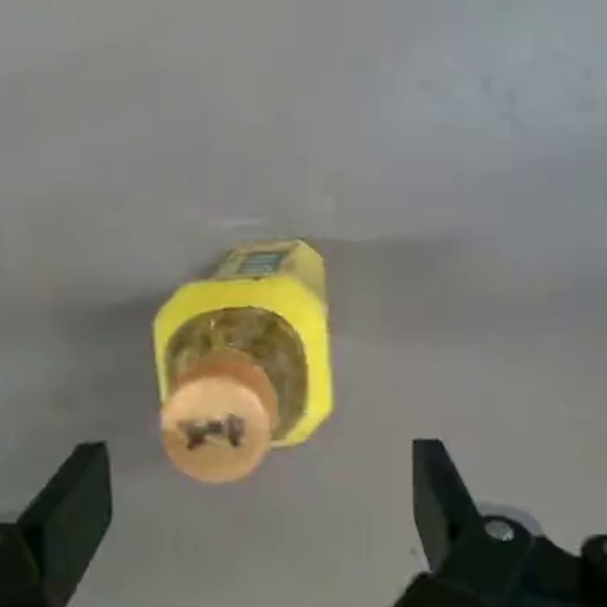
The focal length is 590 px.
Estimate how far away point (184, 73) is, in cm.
35.7
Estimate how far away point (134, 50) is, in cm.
35.7
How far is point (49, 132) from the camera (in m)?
0.365
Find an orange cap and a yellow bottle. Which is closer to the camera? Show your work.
Orange cap: at (220, 413), depth: about 15.1 cm
Yellow bottle: at (240, 334), depth: about 18.2 cm
Depths: 15.1 < 18.2
Closer to the camera: orange cap
